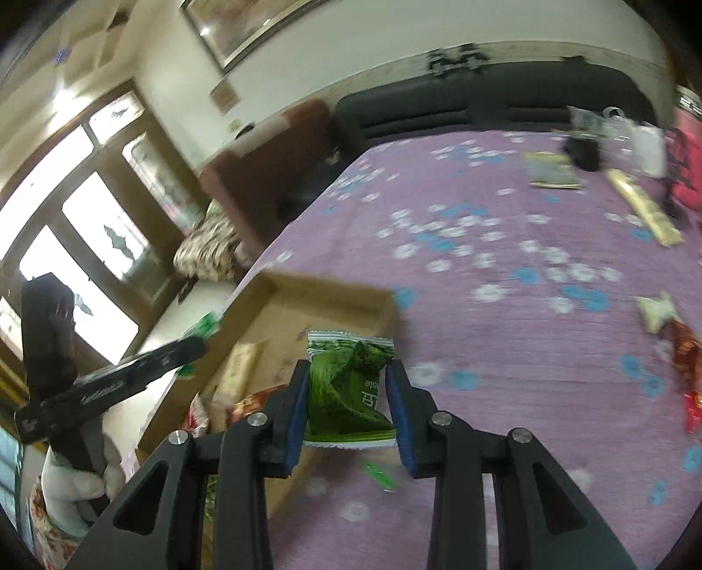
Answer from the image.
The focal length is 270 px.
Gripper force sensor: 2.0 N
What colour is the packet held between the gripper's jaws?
The packet between the jaws is green.
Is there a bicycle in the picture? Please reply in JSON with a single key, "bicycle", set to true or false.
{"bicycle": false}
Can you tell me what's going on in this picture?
A gripper is holding a small packet over a table with a flowered cloth, next to an open cardboard box with a few packets in it, in a room with a dark sofa and glass-paned doors.
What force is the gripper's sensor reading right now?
The gripper's force sensor is reading 2.0 N.
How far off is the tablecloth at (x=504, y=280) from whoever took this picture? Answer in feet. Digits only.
0.7
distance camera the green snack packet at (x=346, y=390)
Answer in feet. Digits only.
0.3
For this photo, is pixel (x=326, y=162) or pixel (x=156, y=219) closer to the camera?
pixel (x=326, y=162)
